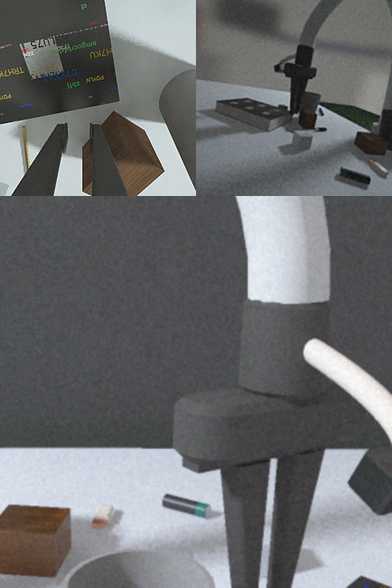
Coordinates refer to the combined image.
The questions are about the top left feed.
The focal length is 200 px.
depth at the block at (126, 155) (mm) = 139
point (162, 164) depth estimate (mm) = 216
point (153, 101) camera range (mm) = 182
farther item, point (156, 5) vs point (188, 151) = point (156, 5)
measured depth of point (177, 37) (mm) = 159
